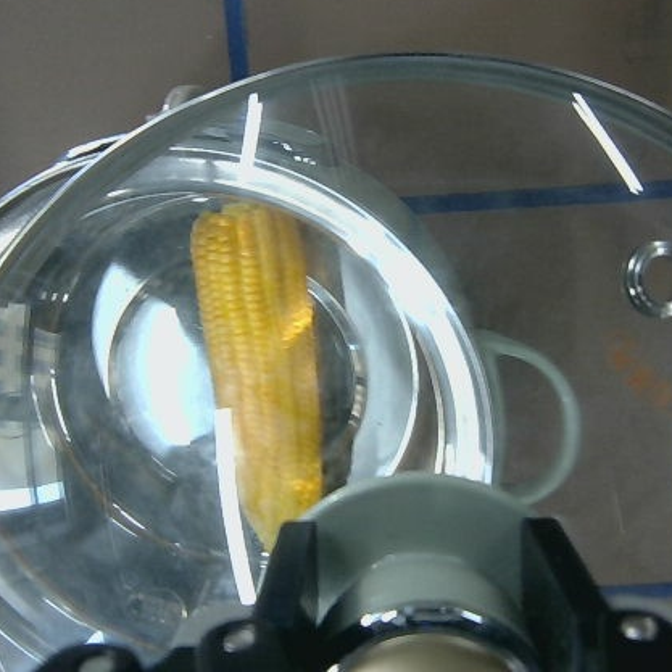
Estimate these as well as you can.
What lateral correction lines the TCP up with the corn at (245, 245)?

Left 0.055 m

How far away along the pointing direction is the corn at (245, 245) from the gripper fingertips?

0.121 m

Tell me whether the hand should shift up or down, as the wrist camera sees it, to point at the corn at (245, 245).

Up

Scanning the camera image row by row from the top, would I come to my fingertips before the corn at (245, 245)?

No

